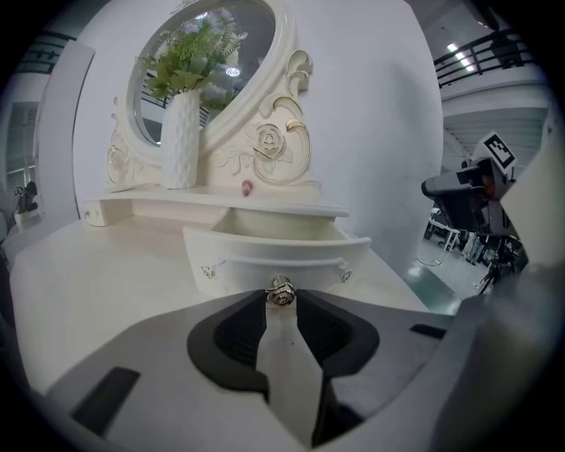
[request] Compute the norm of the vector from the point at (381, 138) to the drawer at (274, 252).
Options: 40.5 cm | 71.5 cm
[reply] 40.5 cm
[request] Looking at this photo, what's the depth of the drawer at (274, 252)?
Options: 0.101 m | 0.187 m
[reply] 0.101 m
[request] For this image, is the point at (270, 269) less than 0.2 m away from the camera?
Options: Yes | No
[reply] Yes
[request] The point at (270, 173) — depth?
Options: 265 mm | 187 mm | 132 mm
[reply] 265 mm
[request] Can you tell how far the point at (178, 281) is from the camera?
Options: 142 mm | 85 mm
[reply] 142 mm
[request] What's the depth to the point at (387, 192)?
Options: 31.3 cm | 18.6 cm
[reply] 31.3 cm
